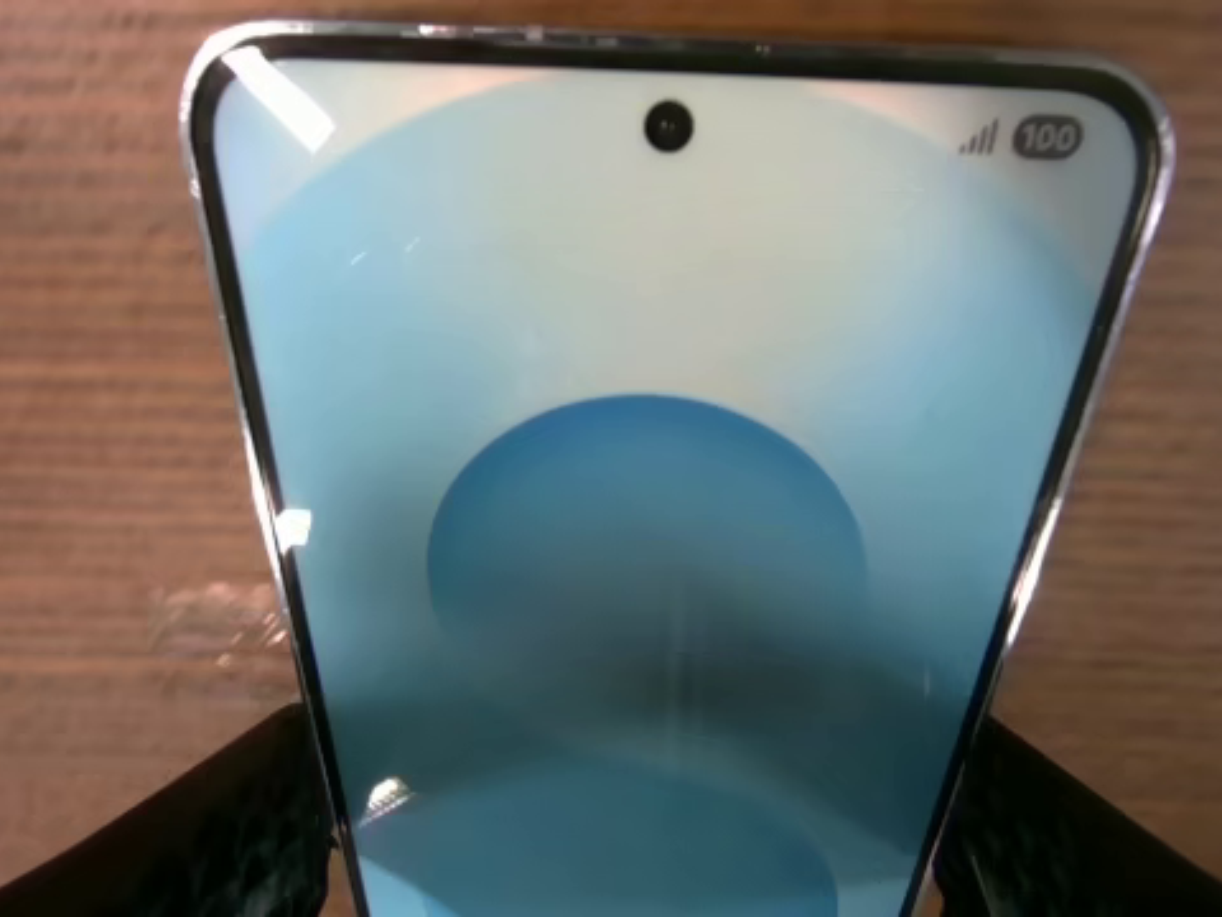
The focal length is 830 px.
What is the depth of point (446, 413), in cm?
7.0
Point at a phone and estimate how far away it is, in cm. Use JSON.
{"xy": [673, 294], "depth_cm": 6.5}
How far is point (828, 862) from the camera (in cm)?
9.5
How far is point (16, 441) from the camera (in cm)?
8.2
